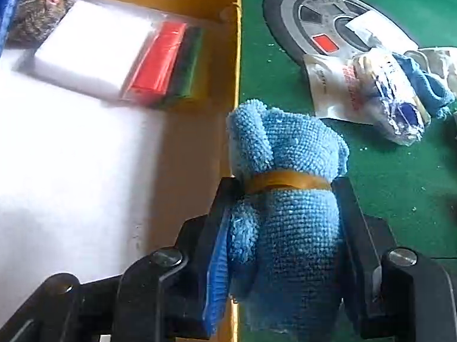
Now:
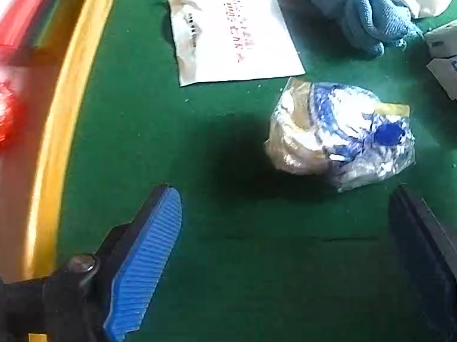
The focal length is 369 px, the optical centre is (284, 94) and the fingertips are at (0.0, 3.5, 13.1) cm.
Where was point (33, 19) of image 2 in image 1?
[172, 71]
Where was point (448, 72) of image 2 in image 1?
out of view
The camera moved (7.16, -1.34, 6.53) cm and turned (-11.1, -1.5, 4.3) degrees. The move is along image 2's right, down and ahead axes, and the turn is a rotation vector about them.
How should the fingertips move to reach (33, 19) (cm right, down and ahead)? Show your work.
Same point in image 1: (172, 71)
Lens distortion: too large to triangulate
Depth ≈ 16.9 cm
Right of the camera ≈ -14.1 cm
Down from the camera ≈ -4.2 cm
Offset = (right, down, depth) - fingertips = (-14.1, -4.2, 16.9) - (0.0, 3.5, 13.1) = (-14.1, -7.7, 3.8) cm
Is that point where the fingertips would close? no
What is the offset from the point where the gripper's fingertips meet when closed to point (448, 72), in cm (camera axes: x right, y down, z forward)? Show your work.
Same point in image 1: out of view, so can't triangulate
Depth ≈ 26.4 cm
Right of the camera ≈ 12.7 cm
Down from the camera ≈ -1.7 cm
Offset = (right, down, depth) - fingertips = (12.7, -1.7, 26.4) - (0.0, 3.5, 13.1) = (12.7, -5.2, 13.3) cm
Is that point where the fingertips would close? no
